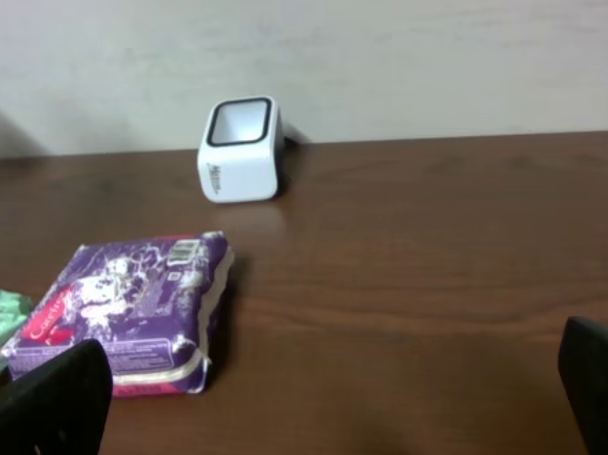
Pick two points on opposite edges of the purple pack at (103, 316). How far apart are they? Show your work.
Actual span ≈ 12.3 cm
Edge pixels: (28, 320), (214, 312)
Apparent span = √((214 - 28)² + (320 - 312)²) = 186 px
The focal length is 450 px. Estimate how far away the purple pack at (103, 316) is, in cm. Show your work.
Depth = focal length · actual span / apparent span = 450 · 12.3 / 186 = 29.8 cm
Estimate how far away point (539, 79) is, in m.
0.536
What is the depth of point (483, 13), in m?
0.510
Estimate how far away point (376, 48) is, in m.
0.554
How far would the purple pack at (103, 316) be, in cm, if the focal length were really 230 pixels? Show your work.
Depth = focal length · actual span / apparent span = 230 · 12.3 / 186 = 15.2 cm
